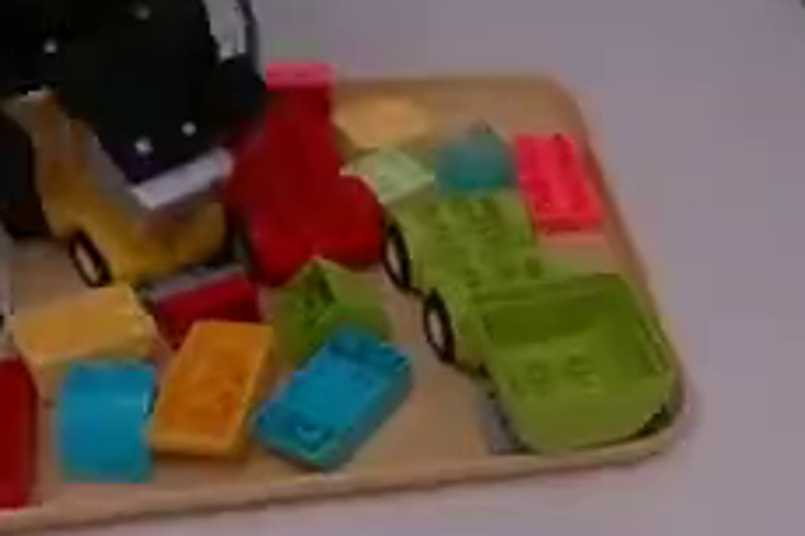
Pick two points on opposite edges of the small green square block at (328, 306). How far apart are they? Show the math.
Physical size: about 4.2 cm
Edges: (275, 321), (376, 294)
Size in the image = sqrt((376 - 275)^2 + (321 - 294)^2) = 105 px
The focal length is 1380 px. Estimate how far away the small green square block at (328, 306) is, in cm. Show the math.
Depth = focal length * physical size / size in the image = 1380 * 4.2 / 105 = 55.2 cm
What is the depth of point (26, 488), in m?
0.482
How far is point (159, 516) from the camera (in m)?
0.495
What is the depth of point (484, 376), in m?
0.554
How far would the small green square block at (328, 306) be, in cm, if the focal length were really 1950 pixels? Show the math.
Depth = focal length * physical size / size in the image = 1950 * 4.2 / 105 = 78.0 cm
